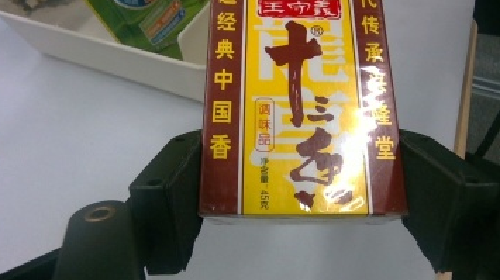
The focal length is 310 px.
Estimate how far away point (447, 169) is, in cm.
6.8
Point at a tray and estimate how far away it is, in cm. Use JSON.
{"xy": [92, 49], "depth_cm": 22.8}
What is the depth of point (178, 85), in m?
0.228
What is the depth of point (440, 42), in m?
0.274
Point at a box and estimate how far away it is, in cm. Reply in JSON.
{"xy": [302, 158], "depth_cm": 8.1}
